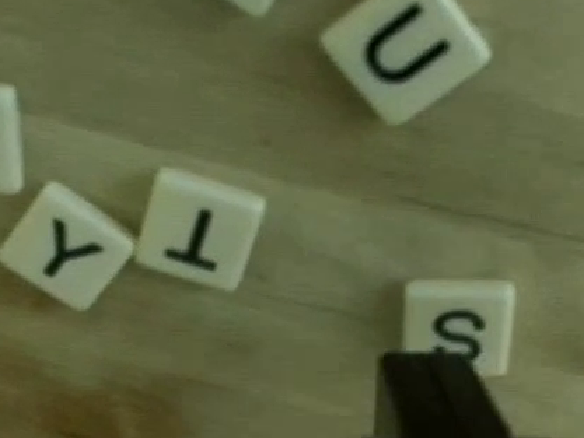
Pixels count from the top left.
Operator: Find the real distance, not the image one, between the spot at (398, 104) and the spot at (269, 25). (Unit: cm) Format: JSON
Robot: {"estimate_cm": 2.3}
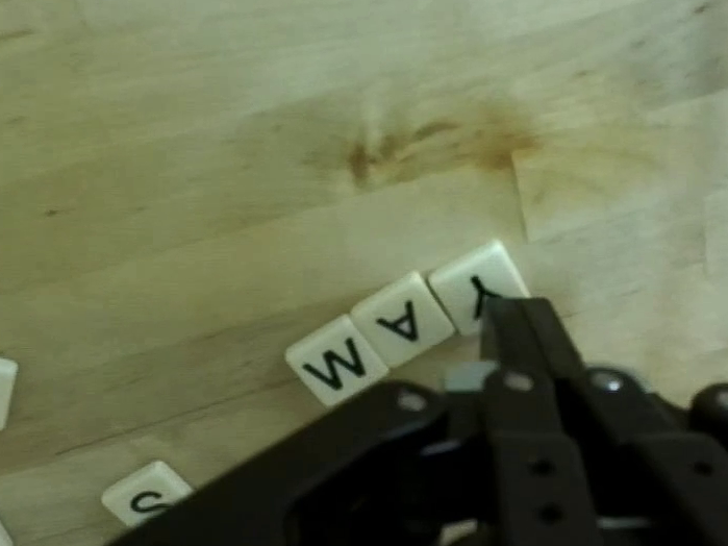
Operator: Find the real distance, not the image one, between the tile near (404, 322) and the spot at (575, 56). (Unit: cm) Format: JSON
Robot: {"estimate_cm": 6.9}
